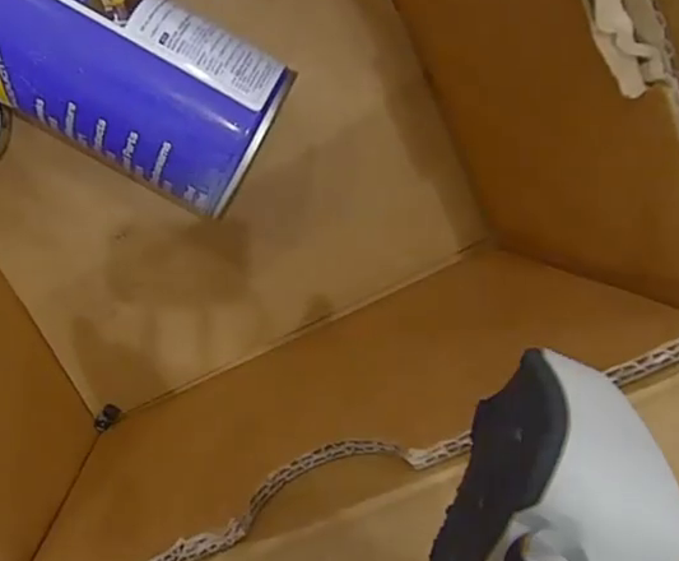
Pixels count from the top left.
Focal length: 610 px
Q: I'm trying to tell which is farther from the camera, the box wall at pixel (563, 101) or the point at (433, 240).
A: The point at (433, 240)
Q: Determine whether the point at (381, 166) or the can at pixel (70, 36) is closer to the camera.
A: The can at pixel (70, 36)
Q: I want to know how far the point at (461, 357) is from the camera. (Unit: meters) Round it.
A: 0.21 m
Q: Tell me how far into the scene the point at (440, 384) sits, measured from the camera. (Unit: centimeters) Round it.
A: 20 cm
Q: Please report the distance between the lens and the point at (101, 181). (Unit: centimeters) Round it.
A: 28 cm
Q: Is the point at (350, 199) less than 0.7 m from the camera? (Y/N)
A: Y
